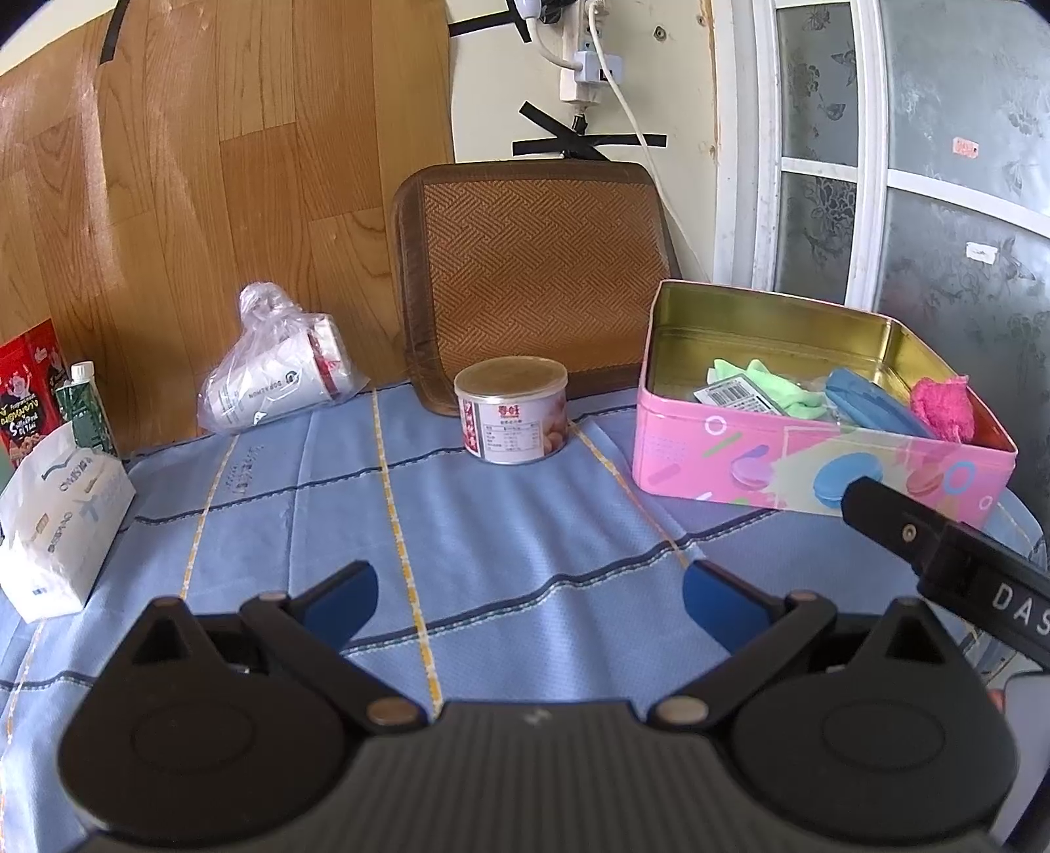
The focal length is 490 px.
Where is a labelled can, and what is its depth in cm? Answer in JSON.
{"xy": [512, 411], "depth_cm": 33.0}
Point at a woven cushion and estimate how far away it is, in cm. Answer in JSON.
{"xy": [532, 276], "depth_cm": 54.4}
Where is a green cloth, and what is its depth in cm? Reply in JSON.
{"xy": [781, 388], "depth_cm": 34.4}
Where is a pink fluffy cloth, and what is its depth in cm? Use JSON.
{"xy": [945, 407], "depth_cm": 28.4}
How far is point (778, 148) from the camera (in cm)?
54.7
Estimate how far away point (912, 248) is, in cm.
40.0
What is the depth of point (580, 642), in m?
0.22
